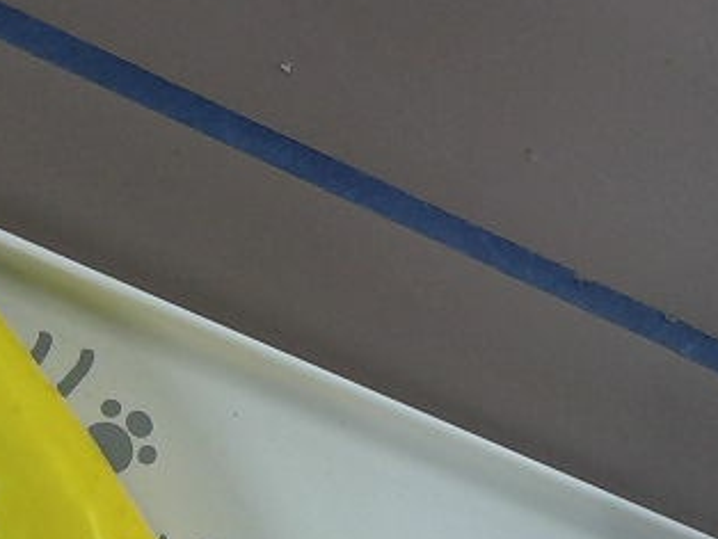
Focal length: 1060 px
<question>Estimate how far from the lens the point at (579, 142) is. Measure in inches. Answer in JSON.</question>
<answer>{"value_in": 13.0}</answer>
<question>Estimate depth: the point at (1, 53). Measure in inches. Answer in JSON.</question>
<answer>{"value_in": 11.8}</answer>
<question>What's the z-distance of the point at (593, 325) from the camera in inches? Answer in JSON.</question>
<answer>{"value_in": 12.8}</answer>
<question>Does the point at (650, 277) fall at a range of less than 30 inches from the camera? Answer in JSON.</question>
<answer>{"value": true}</answer>
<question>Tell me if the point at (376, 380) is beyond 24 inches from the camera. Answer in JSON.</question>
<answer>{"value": false}</answer>
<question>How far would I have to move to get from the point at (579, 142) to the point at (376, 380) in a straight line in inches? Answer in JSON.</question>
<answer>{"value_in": 3.9}</answer>
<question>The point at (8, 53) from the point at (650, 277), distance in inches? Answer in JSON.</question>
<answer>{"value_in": 7.9}</answer>
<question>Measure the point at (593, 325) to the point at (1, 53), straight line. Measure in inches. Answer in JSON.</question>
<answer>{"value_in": 7.5}</answer>
